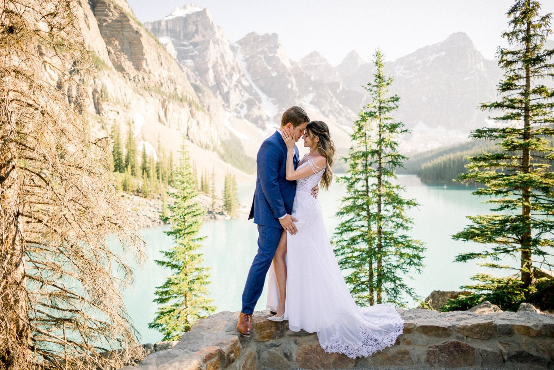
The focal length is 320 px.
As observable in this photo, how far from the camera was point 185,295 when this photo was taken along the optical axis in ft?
43.2

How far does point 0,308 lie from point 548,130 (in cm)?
1228

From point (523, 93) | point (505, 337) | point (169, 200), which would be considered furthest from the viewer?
point (169, 200)

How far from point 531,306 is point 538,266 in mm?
17889

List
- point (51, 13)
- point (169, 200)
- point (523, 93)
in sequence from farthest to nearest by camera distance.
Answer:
point (169, 200), point (523, 93), point (51, 13)

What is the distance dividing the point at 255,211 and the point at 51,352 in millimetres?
4023

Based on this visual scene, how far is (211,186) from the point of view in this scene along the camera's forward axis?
3044 inches

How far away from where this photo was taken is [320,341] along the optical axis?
10.8ft

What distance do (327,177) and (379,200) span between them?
8.92 metres

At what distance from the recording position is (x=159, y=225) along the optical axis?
163 ft

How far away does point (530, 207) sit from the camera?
30.1 feet

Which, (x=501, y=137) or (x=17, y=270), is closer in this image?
(x=17, y=270)

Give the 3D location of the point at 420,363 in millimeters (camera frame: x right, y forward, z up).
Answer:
(1538, 3408, -1901)

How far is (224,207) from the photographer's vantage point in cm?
5994

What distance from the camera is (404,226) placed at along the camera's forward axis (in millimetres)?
11602

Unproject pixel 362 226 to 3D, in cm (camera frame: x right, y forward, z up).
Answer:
(328, 1218, -160)

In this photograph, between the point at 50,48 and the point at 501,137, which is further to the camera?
the point at 501,137

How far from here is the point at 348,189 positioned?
12.7 m

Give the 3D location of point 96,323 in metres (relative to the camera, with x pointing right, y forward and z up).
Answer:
(-2.67, 4.72, -2.05)

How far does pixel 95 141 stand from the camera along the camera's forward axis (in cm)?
513

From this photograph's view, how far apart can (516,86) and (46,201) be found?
466 inches

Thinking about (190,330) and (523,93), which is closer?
(190,330)

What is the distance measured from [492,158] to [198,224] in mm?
11240
